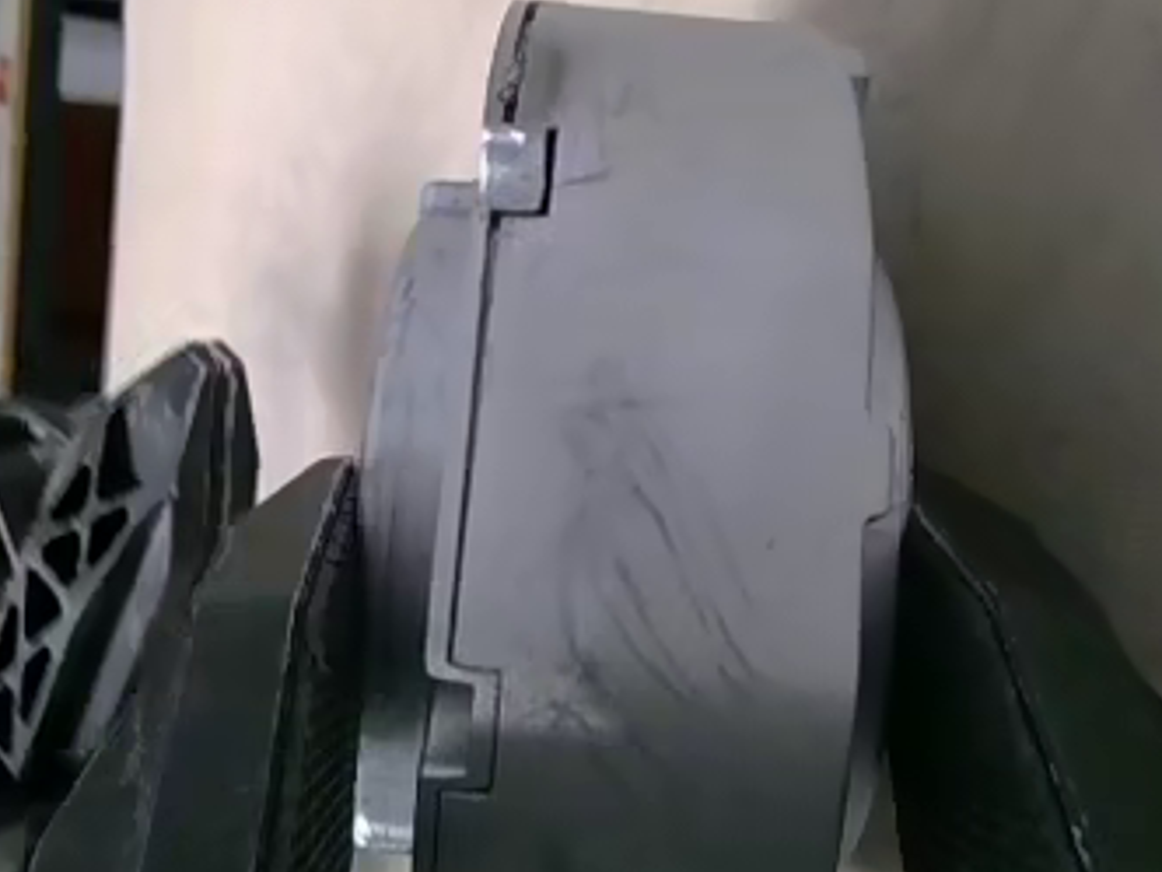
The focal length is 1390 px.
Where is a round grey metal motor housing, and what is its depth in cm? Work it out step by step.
Location: (638, 439)
Edge pixels: (360, 531), (889, 587)
Span in pixels = √((889 - 360)² + (587 - 531)²) = 532 px
True span ≈ 3.2 cm
Depth = focal length · true span / span in pixels = 1390 · 3.2 / 532 = 8.4 cm
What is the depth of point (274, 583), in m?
0.08
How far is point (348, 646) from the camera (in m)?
0.08
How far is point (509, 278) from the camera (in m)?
0.09
